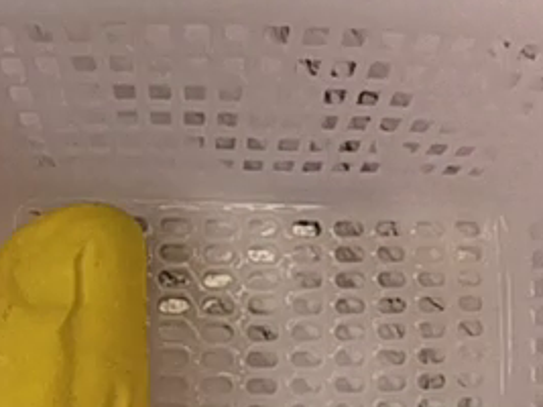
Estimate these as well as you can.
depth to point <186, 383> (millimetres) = 242
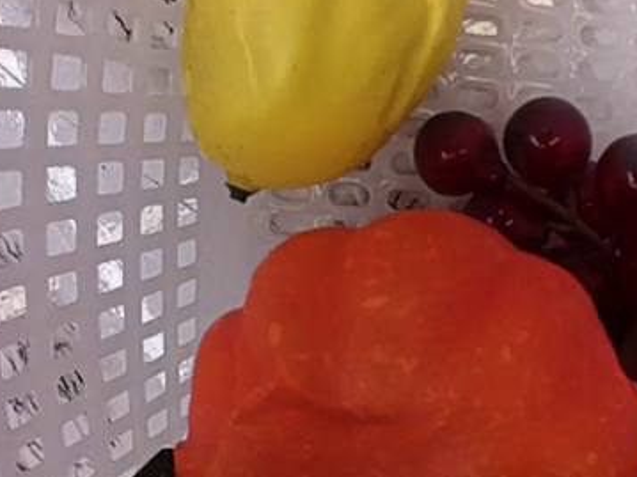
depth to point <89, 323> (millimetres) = 129
